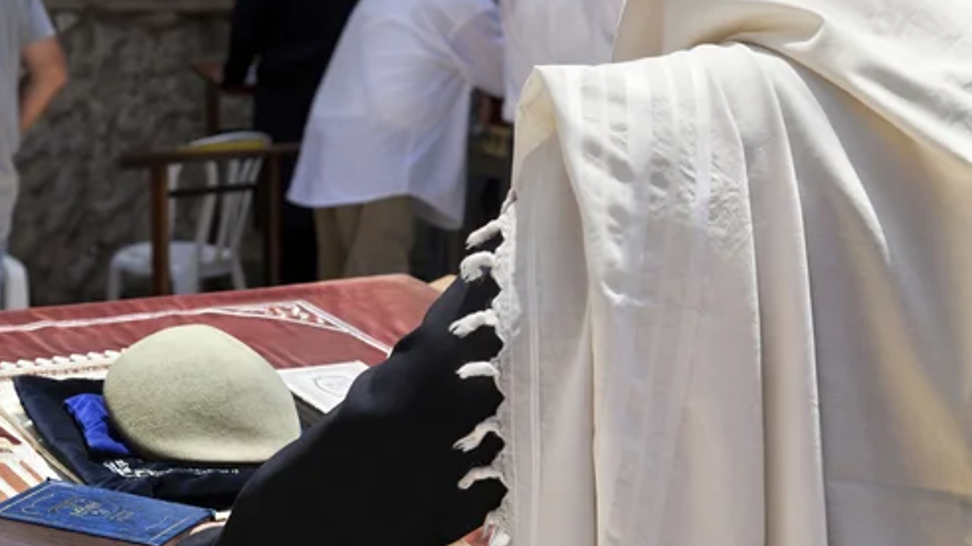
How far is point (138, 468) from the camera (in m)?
1.934
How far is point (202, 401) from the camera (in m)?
1.977
